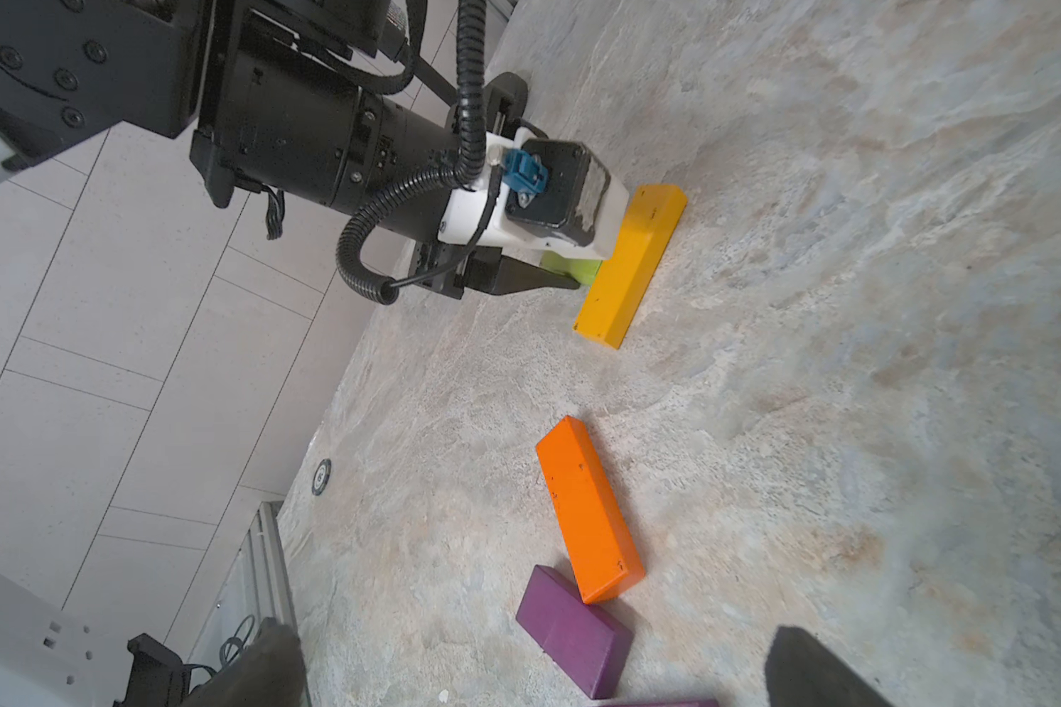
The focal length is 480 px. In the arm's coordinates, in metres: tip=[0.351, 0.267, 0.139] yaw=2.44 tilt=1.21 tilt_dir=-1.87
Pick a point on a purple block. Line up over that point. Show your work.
Purple block: pixel (580, 637)
Going straight down, the gripper lands at: (790, 675)
Gap right in the image ≈ -0.085 m
Gap up in the image ≈ 0.016 m
Image right, in the arm's axes = (cos(yaw), sin(yaw)) = (cos(2.44), sin(2.44)) = (-0.764, 0.645)
Image up, in the arm's axes = (-sin(yaw), cos(yaw)) = (-0.645, -0.764)
Move = gap right × image right + gap up × image up = -0.085 × (-0.764, 0.645) + 0.016 × (-0.645, -0.764) = (0.055, -0.067) m
Target = tip + move = (0.351, 0.267) + (0.055, -0.067) = (0.406, 0.200) m
Length of the move = √(0.055² + (-0.067)²) = 0.087 m
Already lined up (within 0.02 m)? 0.087 ≥ 0.02, so no
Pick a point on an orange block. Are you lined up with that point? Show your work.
Orange block: pixel (600, 545)
Going straight down, the gripper lands at: (790, 675)
Gap right in the image ≈ -0.069 m
Gap up in the image ≈ 0.051 m
Image right, in the arm's axes = (cos(yaw), sin(yaw)) = (cos(2.44), sin(2.44)) = (-0.764, 0.645)
Image up, in the arm's axes = (-sin(yaw), cos(yaw)) = (-0.645, -0.764)
Move = gap right × image right + gap up × image up = -0.069 × (-0.764, 0.645) + 0.051 × (-0.645, -0.764) = (0.020, -0.083) m
Target = tip + move = (0.351, 0.267) + (0.020, -0.083) = (0.371, 0.184) m
Length of the move = √(0.020² + (-0.083)²) = 0.085 m
Lined up (within 0.02 m)? 0.085 ≥ 0.02, so no
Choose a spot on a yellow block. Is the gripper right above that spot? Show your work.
Yellow block: pixel (656, 204)
Going straight down, the gripper lands at: (790, 675)
Gap right in the image ≈ -0.007 m
Gap up in the image ≈ 0.222 m
Image right, in the arm's axes = (cos(yaw), sin(yaw)) = (cos(2.44), sin(2.44)) = (-0.764, 0.645)
Image up, in the arm's axes = (-sin(yaw), cos(yaw)) = (-0.645, -0.764)
Move = gap right × image right + gap up × image up = -0.007 × (-0.764, 0.645) + 0.222 × (-0.645, -0.764) = (-0.138, -0.174) m
Target = tip + move = (0.351, 0.267) + (-0.138, -0.174) = (0.213, 0.093) m
Length of the move = √((-0.138)² + (-0.174)²) = 0.222 m
Lined up (within 0.02 m)? 0.222 ≥ 0.02, so no
